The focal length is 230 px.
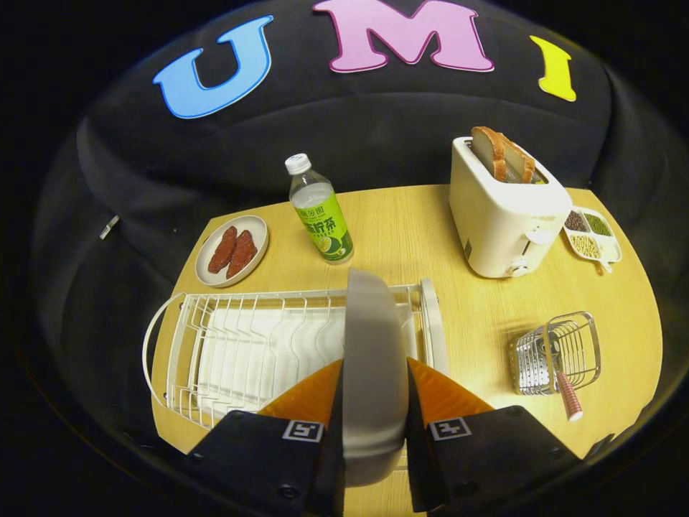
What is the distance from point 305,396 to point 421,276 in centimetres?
29.3

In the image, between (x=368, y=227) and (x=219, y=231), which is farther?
(x=219, y=231)

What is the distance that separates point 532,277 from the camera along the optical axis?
0.941 feet

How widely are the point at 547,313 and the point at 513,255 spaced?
128mm

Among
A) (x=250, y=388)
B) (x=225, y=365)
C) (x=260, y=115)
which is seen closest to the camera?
(x=250, y=388)

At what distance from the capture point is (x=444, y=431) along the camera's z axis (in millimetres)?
53

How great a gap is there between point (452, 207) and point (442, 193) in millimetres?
82

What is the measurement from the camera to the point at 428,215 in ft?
1.397

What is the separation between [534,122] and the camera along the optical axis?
33.9 cm

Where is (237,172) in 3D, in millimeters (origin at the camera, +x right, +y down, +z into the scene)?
(-287, -257, 537)

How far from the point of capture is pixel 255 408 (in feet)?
0.833

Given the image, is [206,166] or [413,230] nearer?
[413,230]

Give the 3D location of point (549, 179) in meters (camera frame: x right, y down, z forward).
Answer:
(0.255, -0.123, 0.198)

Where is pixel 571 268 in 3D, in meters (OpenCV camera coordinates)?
(0.390, 0.014, 0.265)

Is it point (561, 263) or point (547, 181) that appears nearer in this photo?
point (547, 181)

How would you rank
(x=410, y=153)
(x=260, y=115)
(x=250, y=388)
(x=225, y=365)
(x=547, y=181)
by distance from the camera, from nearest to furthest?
(x=547, y=181), (x=250, y=388), (x=225, y=365), (x=260, y=115), (x=410, y=153)

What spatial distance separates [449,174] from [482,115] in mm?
206

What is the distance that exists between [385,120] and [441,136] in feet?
0.445

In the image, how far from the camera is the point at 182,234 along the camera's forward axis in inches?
28.29

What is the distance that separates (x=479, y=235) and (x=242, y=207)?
2.056 ft

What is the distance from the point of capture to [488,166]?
0.787ft

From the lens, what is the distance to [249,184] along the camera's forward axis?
1.872ft

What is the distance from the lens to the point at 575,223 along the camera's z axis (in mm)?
296
